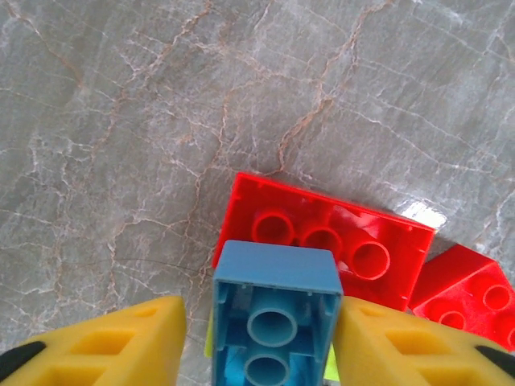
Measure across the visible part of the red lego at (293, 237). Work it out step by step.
Actual span ~ 6.6 cm
Endpoints: (224, 218), (419, 273)
Apparent span = sqrt((419 - 224)**2 + (273 - 218)**2) = 203 px
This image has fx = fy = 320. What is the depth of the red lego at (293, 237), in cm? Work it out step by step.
Distance = focal length * actual span / apparent span = 320 * 6.6 / 203 = 10.4 cm
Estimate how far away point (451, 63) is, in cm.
11.3
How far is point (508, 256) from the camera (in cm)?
12.1
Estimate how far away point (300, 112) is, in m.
0.116
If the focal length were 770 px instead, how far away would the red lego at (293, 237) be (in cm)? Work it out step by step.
Distance = focal length * actual span / apparent span = 770 * 6.6 / 203 = 25.0 cm
